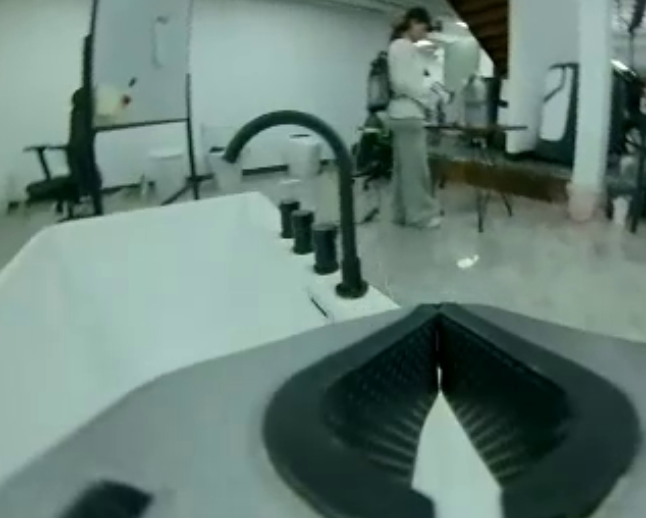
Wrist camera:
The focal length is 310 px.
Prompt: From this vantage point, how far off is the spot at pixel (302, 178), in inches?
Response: 157.0 inches

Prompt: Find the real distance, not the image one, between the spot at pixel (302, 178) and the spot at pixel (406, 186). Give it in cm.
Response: 220.1 centimetres

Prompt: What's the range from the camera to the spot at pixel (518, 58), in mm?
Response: 2131 millimetres

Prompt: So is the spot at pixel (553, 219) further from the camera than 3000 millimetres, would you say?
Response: no

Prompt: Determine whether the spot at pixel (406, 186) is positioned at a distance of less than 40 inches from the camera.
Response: no

